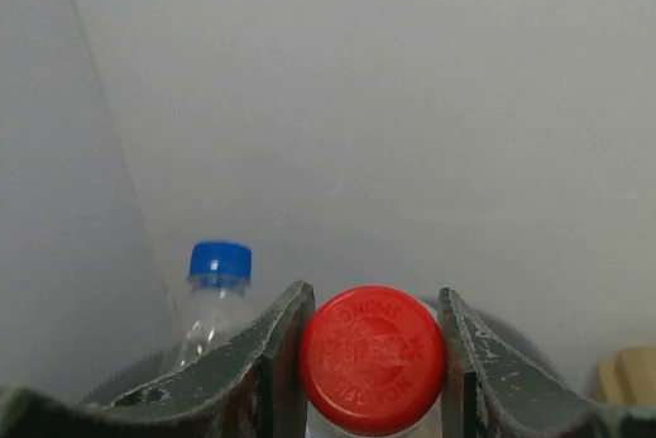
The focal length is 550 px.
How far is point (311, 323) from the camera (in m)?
0.11
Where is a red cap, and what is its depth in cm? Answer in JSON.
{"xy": [372, 348], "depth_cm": 11.0}
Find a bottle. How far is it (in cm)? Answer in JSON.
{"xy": [216, 310], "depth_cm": 27.6}
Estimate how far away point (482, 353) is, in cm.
9.6
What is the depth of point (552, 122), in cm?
34.3
